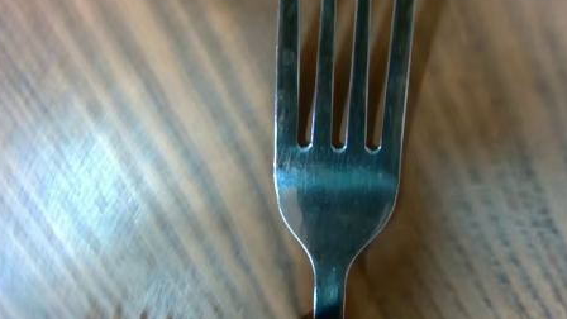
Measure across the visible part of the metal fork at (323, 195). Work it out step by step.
Real span ≈ 2.3 cm
Opposite edges: (278, 194), (395, 199)
Span in the image = sqrt((395 - 278)^2 + (199 - 194)^2) = 117 px
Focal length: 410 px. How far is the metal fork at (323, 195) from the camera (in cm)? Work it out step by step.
Distance from the camera = focal length * real span / span in the image = 410 * 2.3 / 117 = 8.1 cm
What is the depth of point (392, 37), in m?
0.07
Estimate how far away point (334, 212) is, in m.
0.08
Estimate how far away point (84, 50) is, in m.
0.08
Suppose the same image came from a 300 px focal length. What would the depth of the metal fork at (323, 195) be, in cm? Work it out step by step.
Distance from the camera = focal length * real span / span in the image = 300 * 2.3 / 117 = 5.9 cm
